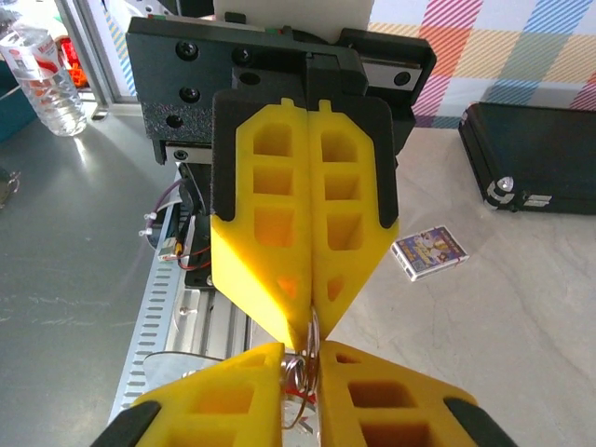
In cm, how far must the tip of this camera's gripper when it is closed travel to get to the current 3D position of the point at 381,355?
36.5

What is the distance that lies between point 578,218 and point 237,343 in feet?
1.833

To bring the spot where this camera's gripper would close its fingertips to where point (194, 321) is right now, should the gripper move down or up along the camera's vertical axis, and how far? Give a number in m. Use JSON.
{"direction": "down", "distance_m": 0.081}

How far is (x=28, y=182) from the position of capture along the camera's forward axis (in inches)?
21.86

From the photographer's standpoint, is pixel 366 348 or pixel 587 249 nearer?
pixel 366 348

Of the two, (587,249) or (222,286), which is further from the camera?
(587,249)

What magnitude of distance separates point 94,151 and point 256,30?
0.596 metres

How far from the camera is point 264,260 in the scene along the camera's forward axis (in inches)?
3.50

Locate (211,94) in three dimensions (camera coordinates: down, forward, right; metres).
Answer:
(-0.043, 0.119, -0.027)

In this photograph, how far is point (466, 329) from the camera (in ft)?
1.475

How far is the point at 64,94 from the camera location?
584mm

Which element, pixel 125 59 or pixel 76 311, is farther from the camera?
pixel 125 59

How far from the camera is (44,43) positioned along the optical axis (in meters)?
0.526

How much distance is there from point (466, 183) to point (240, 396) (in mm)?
623

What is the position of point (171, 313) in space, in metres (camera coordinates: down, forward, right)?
(0.107, 0.443, -0.148)

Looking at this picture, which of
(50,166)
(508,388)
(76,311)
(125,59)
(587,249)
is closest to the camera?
(508,388)

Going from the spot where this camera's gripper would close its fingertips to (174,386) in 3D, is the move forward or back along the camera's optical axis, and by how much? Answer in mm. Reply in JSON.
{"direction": "back", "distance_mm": 24}

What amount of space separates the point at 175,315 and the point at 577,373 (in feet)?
1.568

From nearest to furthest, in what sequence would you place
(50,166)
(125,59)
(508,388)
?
(508,388), (50,166), (125,59)

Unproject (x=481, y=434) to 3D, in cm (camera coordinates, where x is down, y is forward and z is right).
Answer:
(3.1, 5.4, 2.8)

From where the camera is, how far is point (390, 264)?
502 mm

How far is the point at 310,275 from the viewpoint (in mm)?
91

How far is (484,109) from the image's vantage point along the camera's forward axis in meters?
0.628

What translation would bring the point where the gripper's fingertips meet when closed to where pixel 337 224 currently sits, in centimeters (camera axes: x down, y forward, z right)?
(-3.5, 0.5, 1.0)

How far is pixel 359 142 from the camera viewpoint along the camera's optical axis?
0.103 m

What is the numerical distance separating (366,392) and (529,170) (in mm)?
587

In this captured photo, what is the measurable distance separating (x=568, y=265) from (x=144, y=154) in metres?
0.672
